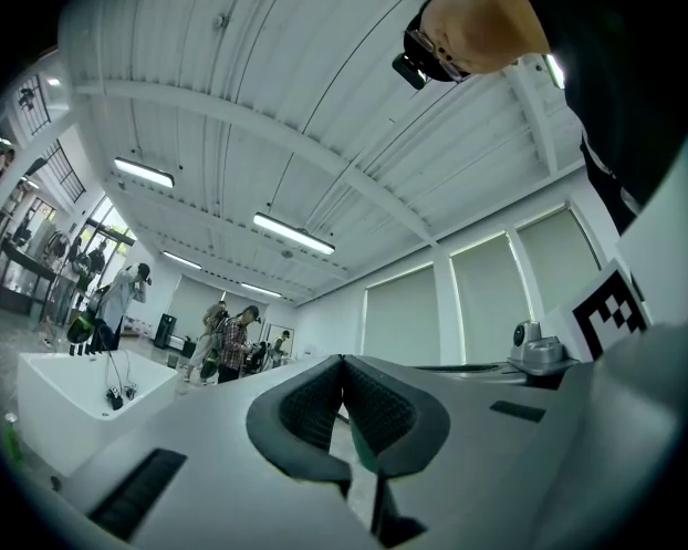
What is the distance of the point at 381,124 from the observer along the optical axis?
1.181 metres

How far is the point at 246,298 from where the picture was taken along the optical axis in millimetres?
4840

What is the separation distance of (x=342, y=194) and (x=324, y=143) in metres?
0.647

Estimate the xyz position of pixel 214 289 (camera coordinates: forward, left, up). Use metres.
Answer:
(4.654, 4.222, -0.471)

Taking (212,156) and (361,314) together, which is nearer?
(212,156)

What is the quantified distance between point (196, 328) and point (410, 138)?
6.713 m

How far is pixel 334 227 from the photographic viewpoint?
251.1 centimetres

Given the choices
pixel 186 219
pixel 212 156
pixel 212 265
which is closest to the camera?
pixel 212 156

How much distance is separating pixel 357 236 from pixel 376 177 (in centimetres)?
104.4

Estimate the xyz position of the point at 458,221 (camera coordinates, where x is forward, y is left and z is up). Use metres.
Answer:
(1.870, -1.462, 0.677)

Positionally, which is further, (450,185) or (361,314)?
(361,314)

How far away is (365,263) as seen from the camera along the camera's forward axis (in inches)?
129.84

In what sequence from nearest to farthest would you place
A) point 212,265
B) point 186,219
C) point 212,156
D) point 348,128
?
point 348,128 < point 212,156 < point 186,219 < point 212,265

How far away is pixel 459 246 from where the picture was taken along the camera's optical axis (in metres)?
2.054

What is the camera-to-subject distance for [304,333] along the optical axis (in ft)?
15.820

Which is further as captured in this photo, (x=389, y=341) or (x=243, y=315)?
(x=389, y=341)

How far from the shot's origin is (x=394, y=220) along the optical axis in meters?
2.243

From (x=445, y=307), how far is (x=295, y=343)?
4.610m

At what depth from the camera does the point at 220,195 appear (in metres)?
2.009

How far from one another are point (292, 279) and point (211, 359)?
308.7cm

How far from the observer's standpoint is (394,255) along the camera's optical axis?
2703mm

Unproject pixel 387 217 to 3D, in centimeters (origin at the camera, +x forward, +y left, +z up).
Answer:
(220.3, -59.9, 78.7)

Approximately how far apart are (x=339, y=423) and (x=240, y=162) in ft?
13.419
